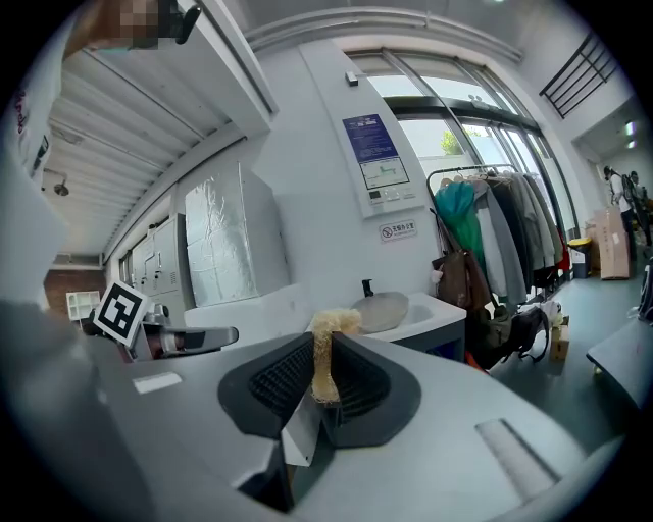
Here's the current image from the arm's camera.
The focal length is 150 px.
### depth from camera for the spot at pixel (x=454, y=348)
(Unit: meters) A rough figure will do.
0.53

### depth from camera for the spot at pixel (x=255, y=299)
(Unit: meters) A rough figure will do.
0.58

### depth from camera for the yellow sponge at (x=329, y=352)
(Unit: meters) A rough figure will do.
0.10

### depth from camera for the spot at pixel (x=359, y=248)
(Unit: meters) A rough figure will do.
0.98

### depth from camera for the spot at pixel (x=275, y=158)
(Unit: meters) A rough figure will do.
1.09

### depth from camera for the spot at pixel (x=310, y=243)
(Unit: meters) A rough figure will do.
1.02

